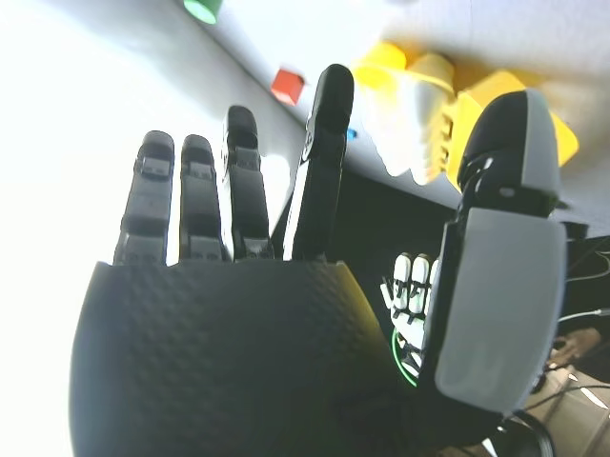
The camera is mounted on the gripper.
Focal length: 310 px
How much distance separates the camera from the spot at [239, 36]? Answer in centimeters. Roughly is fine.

roughly 36 centimeters

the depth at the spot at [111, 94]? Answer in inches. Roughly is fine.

roughly 13 inches

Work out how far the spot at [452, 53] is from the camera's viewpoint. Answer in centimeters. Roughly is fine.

roughly 24 centimeters

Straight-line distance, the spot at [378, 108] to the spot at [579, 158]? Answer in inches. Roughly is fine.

roughly 9 inches

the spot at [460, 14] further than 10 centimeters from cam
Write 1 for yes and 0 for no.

1

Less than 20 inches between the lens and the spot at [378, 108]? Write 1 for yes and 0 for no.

1

